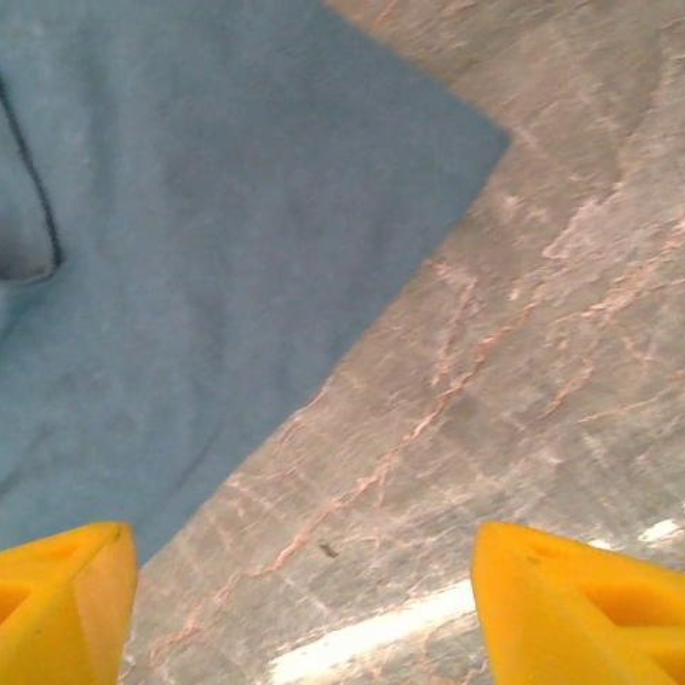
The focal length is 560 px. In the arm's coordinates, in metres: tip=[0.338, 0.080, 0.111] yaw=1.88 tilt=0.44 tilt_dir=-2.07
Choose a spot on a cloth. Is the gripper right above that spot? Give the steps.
Cloth: pixel (129, 217)
Where the gripper would land: (392, 407)
Error right in the image ~ -0.094 m
Error up in the image ~ 0.064 m
Image right, in the arm's axes = (cos(yaw), sin(yaw)) = (cos(1.88), sin(1.88)) = (-0.304, 0.953)
Image up, in the arm's axes = (-sin(yaw), cos(yaw)) = (-0.953, -0.304)
Move = error right * image right + error up * image up = -0.094 * (-0.304, 0.953) + 0.064 * (-0.953, -0.304) = (-0.032, -0.109) m
Goal = tip + move = (0.338, 0.080) + (-0.032, -0.109) = (0.306, -0.029) m
Length of the move = sqrt((-0.032)**2 + (-0.109)**2) = 0.114 m
Lined up (within 0.02 m)? 0.114 >= 0.02, so no
